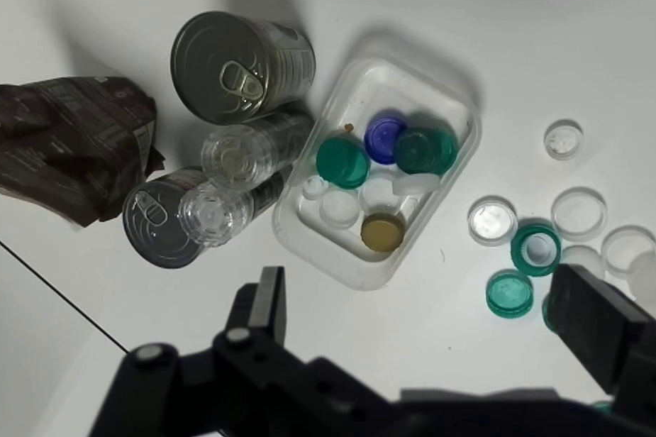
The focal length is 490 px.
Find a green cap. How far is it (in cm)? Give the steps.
Position in the image: (509, 289)
Edges: (509, 270), (509, 318)
Size in the image = 318 - 270 = 48 px
Physical size ≈ 4.4 cm
Depth = focal length * physical size / size in the image = 490 * 4.4 / 48 = 44.9 cm
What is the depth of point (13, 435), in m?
0.715
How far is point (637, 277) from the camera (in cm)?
39.4
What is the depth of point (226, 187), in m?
0.337
